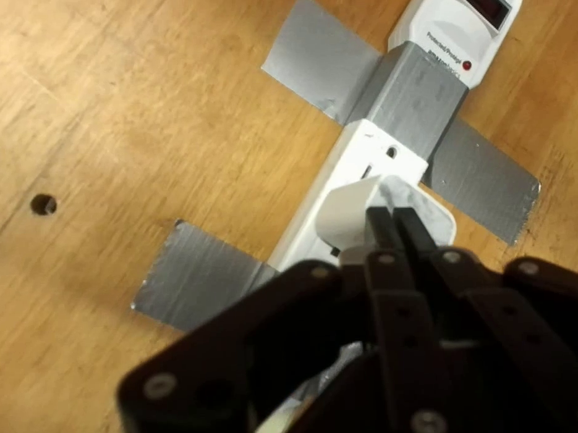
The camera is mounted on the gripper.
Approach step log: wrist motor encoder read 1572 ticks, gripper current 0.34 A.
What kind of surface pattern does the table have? Wood grain
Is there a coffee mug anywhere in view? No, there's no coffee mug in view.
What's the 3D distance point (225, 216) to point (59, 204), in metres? 0.072
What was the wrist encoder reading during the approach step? 1572 ticks
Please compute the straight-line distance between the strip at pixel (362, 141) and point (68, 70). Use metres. 0.135
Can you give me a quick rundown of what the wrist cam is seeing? A white power strip is held down on a wooden surface with gray tape, and a white plug or adapter sits on it. The dark gripper reaches in from the bottom right, with its fingers over the white adapter.
